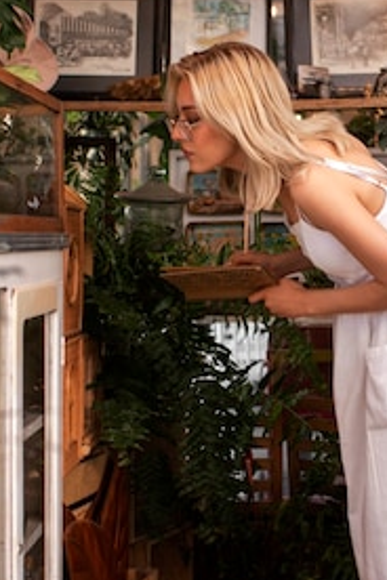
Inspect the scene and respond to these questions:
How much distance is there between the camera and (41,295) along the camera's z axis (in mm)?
2823

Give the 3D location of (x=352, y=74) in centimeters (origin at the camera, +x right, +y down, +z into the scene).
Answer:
(54, -73, 456)

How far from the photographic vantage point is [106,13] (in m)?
4.64

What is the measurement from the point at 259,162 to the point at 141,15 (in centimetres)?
179

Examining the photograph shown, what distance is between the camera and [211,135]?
120 inches

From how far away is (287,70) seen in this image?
462cm

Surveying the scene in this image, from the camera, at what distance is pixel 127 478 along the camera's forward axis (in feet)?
12.4

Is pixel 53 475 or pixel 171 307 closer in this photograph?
pixel 53 475

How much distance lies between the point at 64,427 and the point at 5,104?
38.7 inches

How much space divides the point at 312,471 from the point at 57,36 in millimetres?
1697

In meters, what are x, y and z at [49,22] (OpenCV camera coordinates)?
(-0.49, -0.91, 4.63)

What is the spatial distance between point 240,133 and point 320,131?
258mm

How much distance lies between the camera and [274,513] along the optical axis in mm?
4248

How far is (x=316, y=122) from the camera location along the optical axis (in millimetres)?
3201

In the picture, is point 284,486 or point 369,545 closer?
point 369,545

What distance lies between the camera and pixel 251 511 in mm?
4292

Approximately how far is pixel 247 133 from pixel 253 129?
2 cm

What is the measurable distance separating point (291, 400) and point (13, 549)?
1662mm

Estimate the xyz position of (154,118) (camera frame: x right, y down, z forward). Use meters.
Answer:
(-0.14, -0.63, 4.96)

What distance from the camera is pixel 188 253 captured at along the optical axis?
4647 millimetres

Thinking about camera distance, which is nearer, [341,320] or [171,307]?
[341,320]
